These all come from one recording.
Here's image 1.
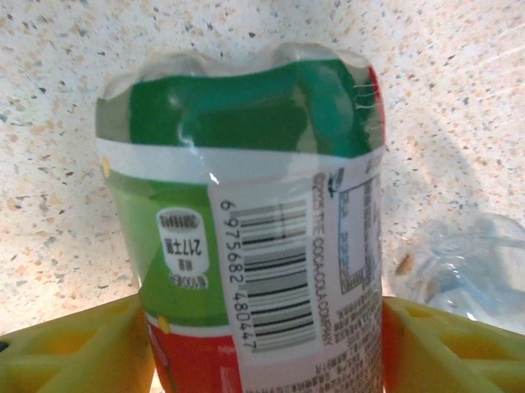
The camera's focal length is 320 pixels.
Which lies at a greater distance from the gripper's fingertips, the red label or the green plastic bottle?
the green plastic bottle
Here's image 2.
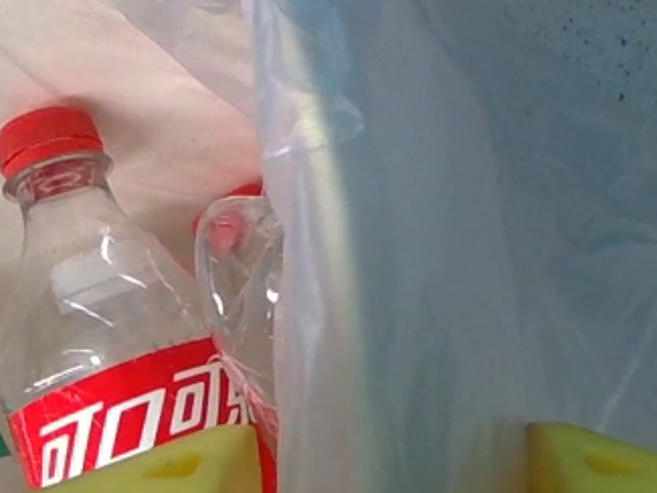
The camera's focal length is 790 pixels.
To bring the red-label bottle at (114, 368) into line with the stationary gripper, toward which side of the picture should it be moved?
right
